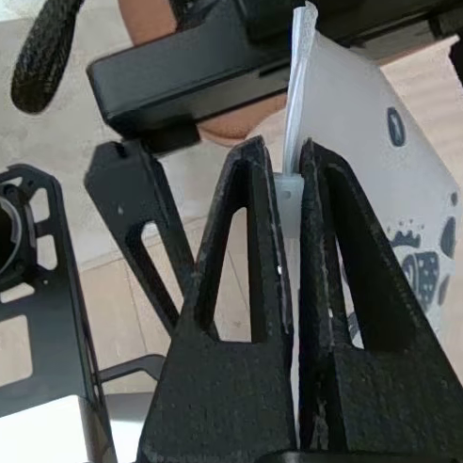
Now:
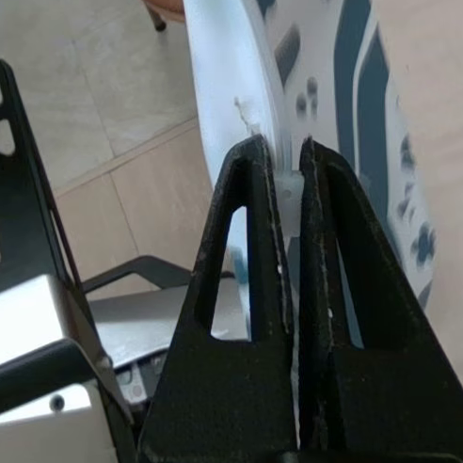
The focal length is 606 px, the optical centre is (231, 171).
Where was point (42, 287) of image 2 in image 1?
[72, 407]
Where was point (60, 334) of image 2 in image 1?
[85, 458]
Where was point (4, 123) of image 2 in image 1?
[48, 238]
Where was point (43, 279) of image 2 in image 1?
[73, 400]
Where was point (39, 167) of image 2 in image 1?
[77, 284]
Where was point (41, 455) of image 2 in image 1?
out of view
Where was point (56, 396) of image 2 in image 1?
out of view
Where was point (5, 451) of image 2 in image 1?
out of view
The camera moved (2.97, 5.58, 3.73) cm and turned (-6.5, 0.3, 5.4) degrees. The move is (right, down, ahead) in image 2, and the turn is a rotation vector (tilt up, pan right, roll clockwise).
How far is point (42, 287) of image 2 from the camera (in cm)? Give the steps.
In image 1: (72, 407)
Lens distortion: small
Without the rotation = (72, 407) rotated by (6.5, -0.3, -5.4) degrees = (94, 345)
Parallax in y = 345 - 287 = 58 px
Pixels from centre = 345 - 171 = 174 px
Depth = (focal length * move down - pixels from centre * move ahead) / parallax = (606 * 5.58 - 174 * 3.73) / 58 = (3381.48 - 649.02) / 58 = 2732.46 / 58 = 47.1 cm
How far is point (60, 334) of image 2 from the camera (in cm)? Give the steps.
In image 1: (85, 458)
Lens distortion: too large to triangulate
Estimated depth ≈ 44.8 cm
